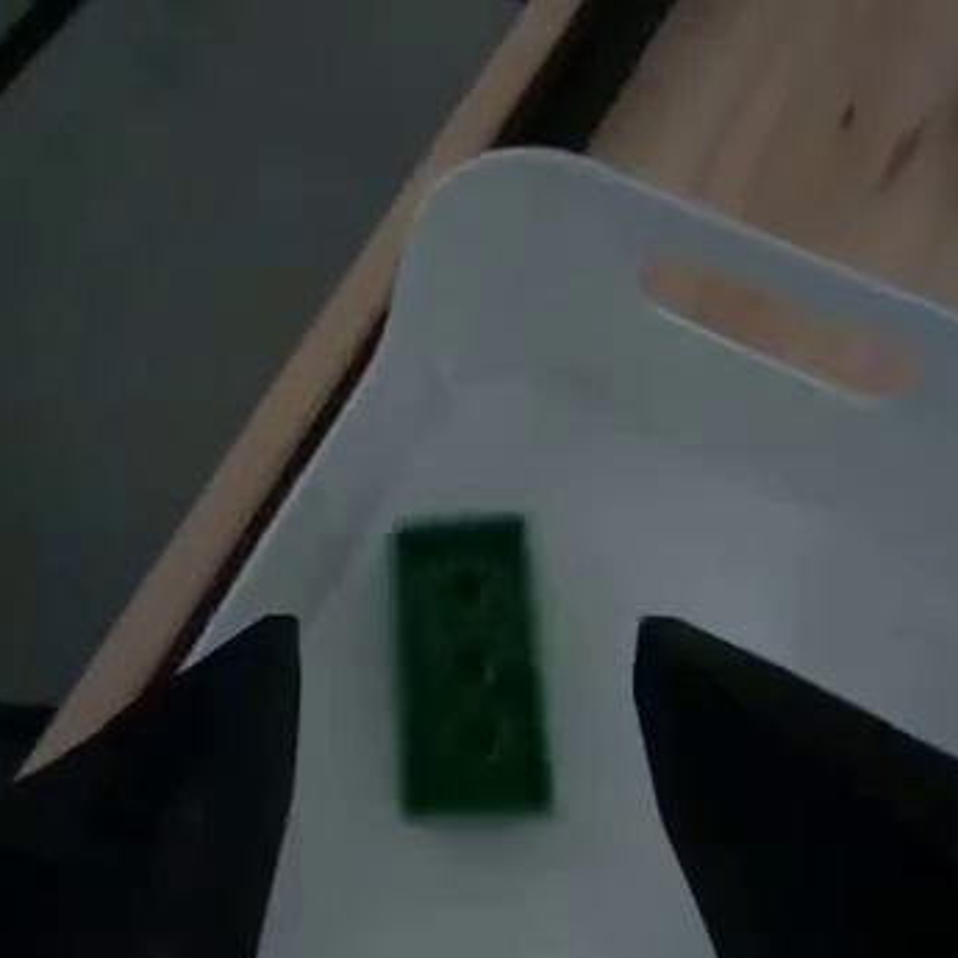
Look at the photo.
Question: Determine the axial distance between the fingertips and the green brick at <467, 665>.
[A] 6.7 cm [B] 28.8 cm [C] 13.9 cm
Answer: [A]

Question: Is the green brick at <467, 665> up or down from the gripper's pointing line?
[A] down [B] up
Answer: [A]

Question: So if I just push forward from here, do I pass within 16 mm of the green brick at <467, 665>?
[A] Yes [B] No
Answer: [B]

